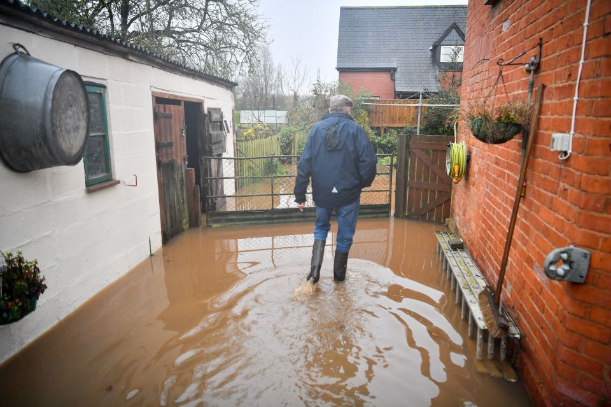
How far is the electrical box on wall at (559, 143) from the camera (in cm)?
250.2
